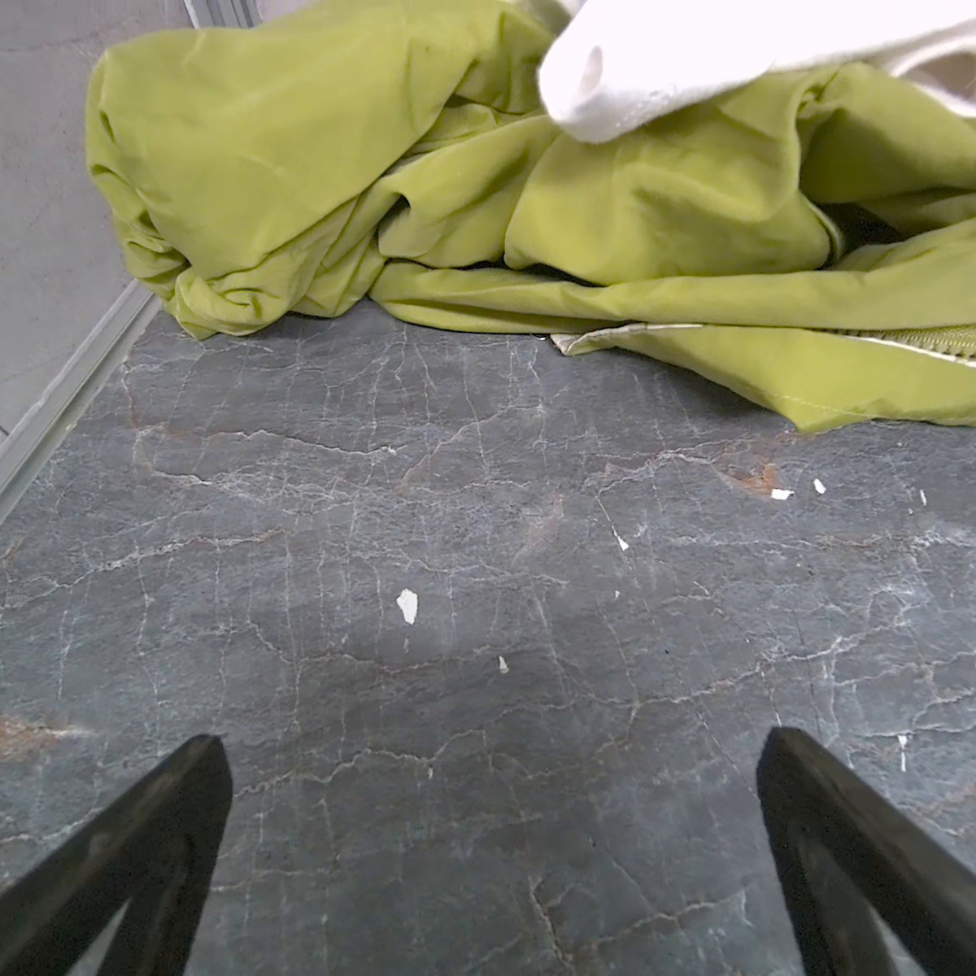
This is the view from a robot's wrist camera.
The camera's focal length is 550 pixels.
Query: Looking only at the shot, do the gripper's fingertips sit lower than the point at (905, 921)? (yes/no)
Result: no
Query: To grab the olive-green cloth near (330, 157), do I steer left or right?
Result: left
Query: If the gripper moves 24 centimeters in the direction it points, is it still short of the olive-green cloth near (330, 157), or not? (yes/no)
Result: no
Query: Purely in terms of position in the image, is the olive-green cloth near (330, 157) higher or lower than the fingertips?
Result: higher
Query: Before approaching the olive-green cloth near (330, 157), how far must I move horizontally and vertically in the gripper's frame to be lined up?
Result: 4.7 centimeters left and 9.2 centimeters up
